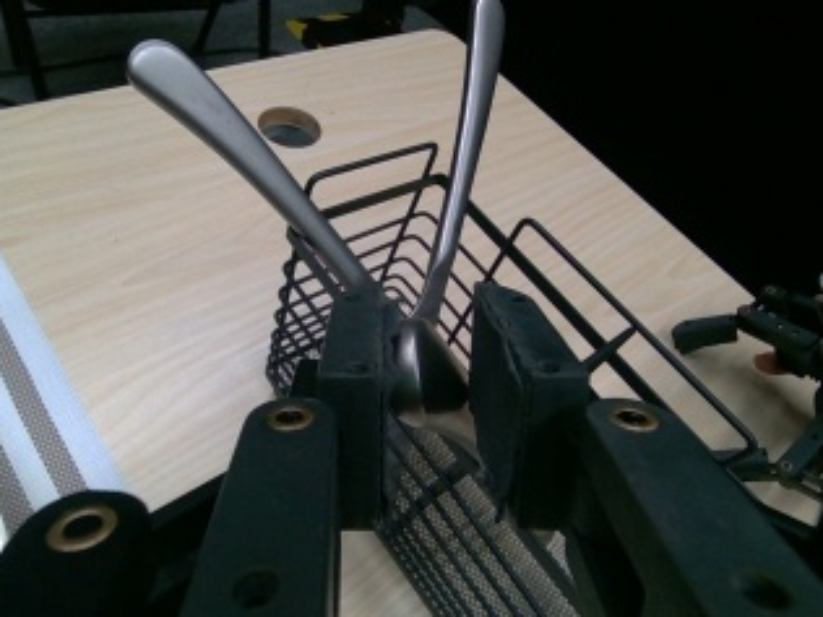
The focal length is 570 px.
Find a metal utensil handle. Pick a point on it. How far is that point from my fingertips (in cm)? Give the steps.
Where the fingertips would meet: pixel (434, 337), depth ≈ 11.2 cm
Metal utensil handle: pixel (165, 76), depth ≈ 16.7 cm
Forward = object depth - fingertip depth = 16.7 - 11.2 = 5.5 cm
Right of the fingertips ≈ -7.5 cm
Down from the fingertips ≈ -7.4 cm
Straight-line distance = √(forward² + right² + down²) = √(5.5² + (-7.5)² + (-7.4)²) = 11.9 cm
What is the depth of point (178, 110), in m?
0.173
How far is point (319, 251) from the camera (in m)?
0.209
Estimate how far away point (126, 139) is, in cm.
39.1
